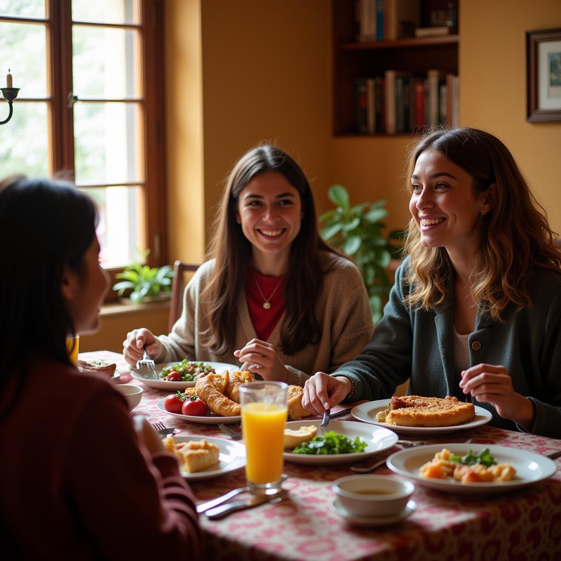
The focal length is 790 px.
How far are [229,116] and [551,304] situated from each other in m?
2.49

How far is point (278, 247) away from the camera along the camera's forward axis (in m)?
2.51

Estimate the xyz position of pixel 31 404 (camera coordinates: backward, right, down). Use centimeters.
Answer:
(-107, -34, 17)

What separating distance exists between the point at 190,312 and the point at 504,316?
107 cm

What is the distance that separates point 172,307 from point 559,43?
2050 mm

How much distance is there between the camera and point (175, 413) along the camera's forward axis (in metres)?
1.79

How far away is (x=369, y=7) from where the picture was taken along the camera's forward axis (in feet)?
14.2

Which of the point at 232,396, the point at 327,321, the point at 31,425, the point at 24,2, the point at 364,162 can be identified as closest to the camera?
the point at 31,425

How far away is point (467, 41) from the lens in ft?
12.6

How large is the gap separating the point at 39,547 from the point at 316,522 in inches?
16.5

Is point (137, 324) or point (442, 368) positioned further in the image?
point (137, 324)

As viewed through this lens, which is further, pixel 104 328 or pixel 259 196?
pixel 104 328

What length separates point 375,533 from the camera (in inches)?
46.9

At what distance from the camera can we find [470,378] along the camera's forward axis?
5.37ft

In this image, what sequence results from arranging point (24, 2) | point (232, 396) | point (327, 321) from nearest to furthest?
point (232, 396) < point (327, 321) < point (24, 2)

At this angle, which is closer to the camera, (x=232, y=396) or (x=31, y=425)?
(x=31, y=425)

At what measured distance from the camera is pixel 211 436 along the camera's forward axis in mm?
1677

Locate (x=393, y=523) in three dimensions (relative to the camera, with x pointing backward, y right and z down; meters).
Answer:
(-1.20, 0.17, 0.37)

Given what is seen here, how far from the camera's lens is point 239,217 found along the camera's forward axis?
8.60ft

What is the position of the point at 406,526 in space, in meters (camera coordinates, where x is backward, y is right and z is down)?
(-1.21, 0.19, 0.37)

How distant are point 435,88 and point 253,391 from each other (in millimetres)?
3144

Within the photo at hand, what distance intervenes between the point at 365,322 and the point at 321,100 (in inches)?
92.8

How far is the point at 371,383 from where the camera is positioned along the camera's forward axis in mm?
2086
